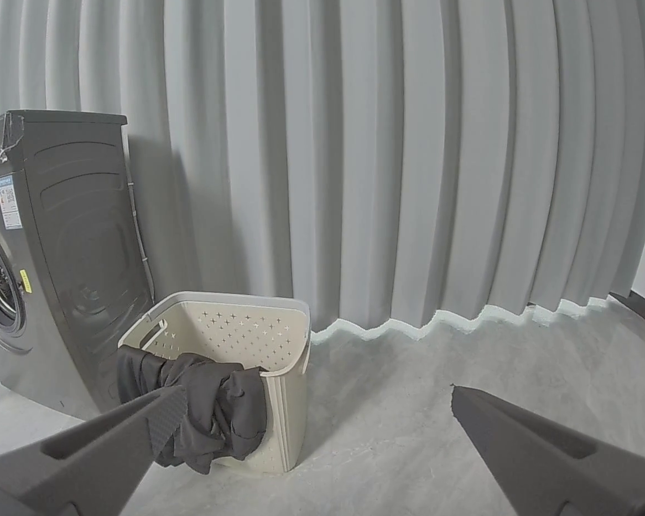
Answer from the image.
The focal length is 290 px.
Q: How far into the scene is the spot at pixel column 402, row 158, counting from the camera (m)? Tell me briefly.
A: The distance between the lens and the spot at pixel column 402, row 158 is 0.929 metres.
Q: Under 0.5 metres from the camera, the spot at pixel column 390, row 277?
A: no
